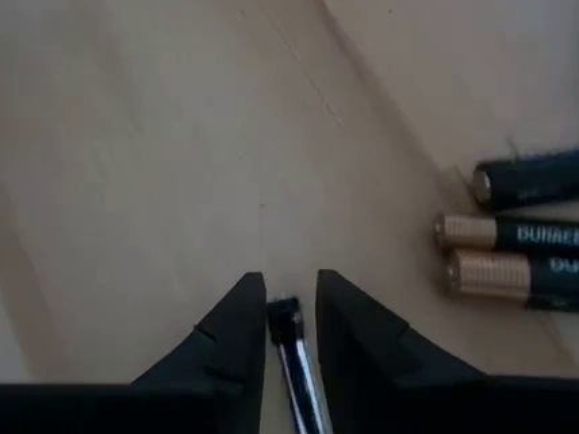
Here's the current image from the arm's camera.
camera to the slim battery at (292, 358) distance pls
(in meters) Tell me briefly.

It's about 0.124 metres away.

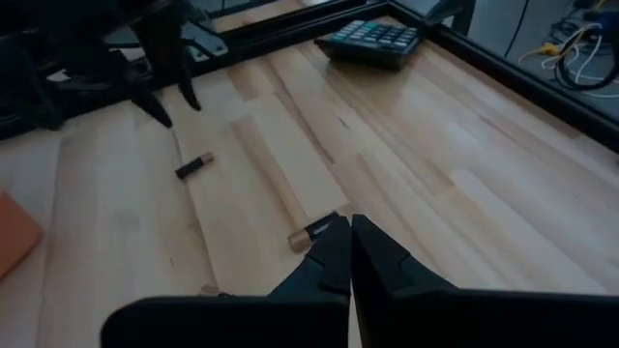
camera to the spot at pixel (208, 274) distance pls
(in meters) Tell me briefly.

It's about 0.262 metres away.

